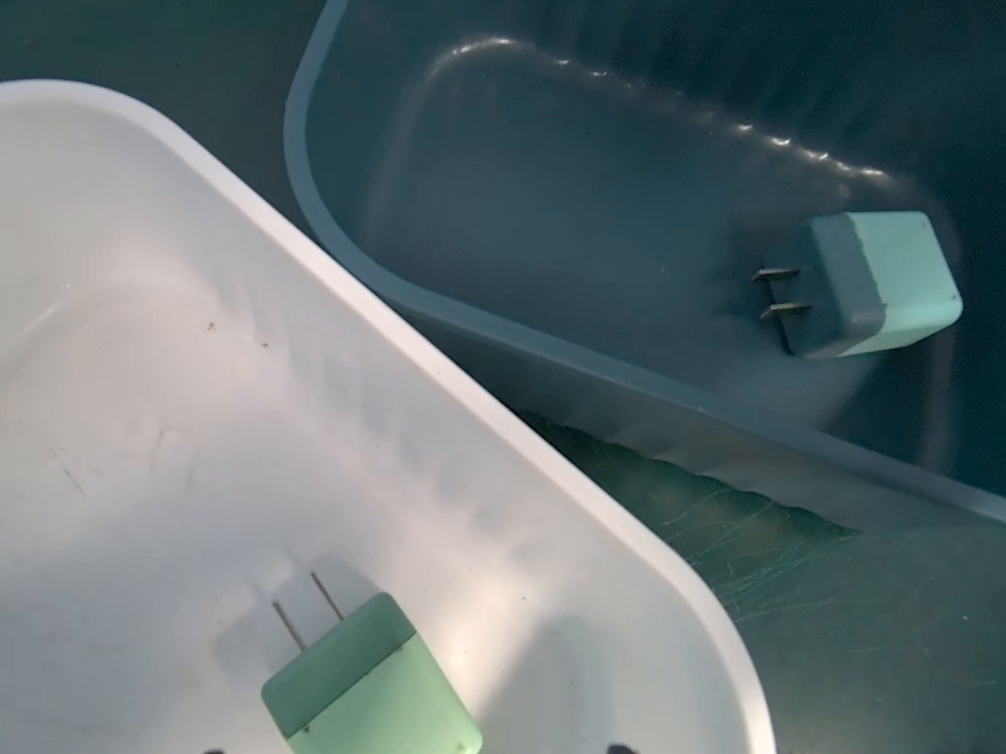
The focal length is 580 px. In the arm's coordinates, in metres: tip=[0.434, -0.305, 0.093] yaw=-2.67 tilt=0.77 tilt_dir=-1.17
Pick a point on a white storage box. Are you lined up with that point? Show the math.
White storage box: at (655, 550)
Spot straight below the gripper: (404, 703)
Offset right in the image ~ 0.048 m
Offset up in the image ~ 0.030 m
Image right, in the arm's axes = (cos(yaw), sin(yaw)) = (cos(-2.67), sin(-2.67)) = (-0.891, -0.454)
Image up, in the arm's axes = (-sin(yaw), cos(yaw)) = (0.454, -0.891)
Move = offset right * image right + offset up * image up = 0.048 * (-0.891, -0.454) + 0.030 * (0.454, -0.891) = (-0.029, -0.049) m
Target = tip + move = (0.434, -0.305) + (-0.029, -0.049) = (0.405, -0.354) m
Distance to move = sqrt((-0.029)**2 + (-0.049)**2) = 0.057 m
Lined up (within 0.02 m)? 0.057 >= 0.02, so no
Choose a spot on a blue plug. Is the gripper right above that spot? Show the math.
Blue plug: at (879, 282)
Spot straight below the gripper: (404, 703)
Offset right in the image ~ 0.152 m
Offset up in the image ~ 0.113 m
Image right, in the arm's axes = (cos(yaw), sin(yaw)) = (cos(-2.67), sin(-2.67)) = (-0.891, -0.454)
Image up, in the arm's axes = (-sin(yaw), cos(yaw)) = (0.454, -0.891)
Move = offset right * image right + offset up * image up = 0.152 * (-0.891, -0.454) + 0.113 * (0.454, -0.891) = (-0.084, -0.170) m
Target = tip + move = (0.434, -0.305) + (-0.084, -0.170) = (0.350, -0.475) m
Distance to move = sqrt((-0.084)**2 + (-0.170)**2) = 0.190 m
Lined up (within 0.02 m)? 0.190 >= 0.02, so no
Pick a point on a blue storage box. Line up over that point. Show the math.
Blue storage box: at (316, 165)
Spot straight below the gripper: (404, 703)
Offset right in the image ~ -0.024 m
Offset up in the image ~ 0.119 m
Image right, in the arm's axes = (cos(yaw), sin(yaw)) = (cos(-2.67), sin(-2.67)) = (-0.891, -0.454)
Image up, in the arm's axes = (-sin(yaw), cos(yaw)) = (0.454, -0.891)
Move = offset right * image right + offset up * image up = -0.024 * (-0.891, -0.454) + 0.119 * (0.454, -0.891) = (0.075, -0.095) m
Target = tip + move = (0.434, -0.305) + (0.075, -0.095) = (0.509, -0.400) m
Distance to move = sqrt(0.075**2 + (-0.095)**2) = 0.121 m
Lined up already (within 0.02 m)? 0.121 >= 0.02, so no
